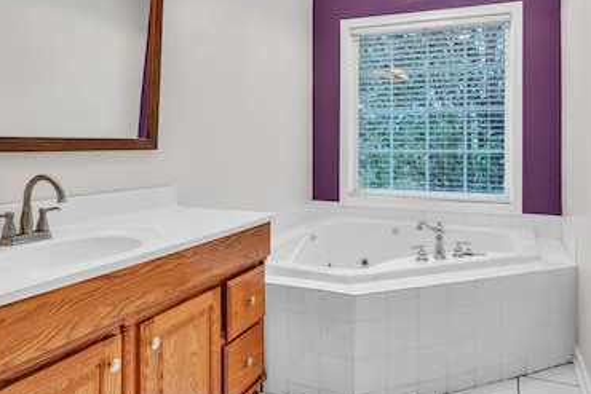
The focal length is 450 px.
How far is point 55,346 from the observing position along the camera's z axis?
1141 mm

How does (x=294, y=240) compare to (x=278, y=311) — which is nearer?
(x=278, y=311)

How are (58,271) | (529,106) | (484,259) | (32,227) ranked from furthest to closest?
(529,106) → (484,259) → (32,227) → (58,271)

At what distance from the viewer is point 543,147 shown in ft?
8.95

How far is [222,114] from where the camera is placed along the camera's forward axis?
2410 millimetres

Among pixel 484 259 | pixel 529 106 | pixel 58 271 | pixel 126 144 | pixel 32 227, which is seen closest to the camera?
pixel 58 271

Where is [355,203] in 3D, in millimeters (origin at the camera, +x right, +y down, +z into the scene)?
(456, 37, 3301)

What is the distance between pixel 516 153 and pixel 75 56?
2553 mm

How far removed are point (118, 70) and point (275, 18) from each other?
131 centimetres

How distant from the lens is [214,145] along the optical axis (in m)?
2.37

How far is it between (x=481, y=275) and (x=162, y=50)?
1798mm

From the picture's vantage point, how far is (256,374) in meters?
2.00

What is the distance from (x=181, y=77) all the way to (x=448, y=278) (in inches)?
61.6

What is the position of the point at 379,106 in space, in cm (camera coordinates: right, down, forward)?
(64, -69, 325)

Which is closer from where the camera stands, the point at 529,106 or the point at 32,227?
the point at 32,227

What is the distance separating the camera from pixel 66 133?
1.67 m

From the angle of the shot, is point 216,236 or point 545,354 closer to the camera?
point 216,236

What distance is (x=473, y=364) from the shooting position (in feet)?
6.83

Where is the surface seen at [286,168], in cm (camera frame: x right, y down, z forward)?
(-5, -21, 308)

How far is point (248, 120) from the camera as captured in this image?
2.62 metres

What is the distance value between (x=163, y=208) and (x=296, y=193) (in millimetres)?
1327

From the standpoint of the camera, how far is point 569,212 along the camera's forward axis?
8.03 feet

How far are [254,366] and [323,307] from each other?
367 mm
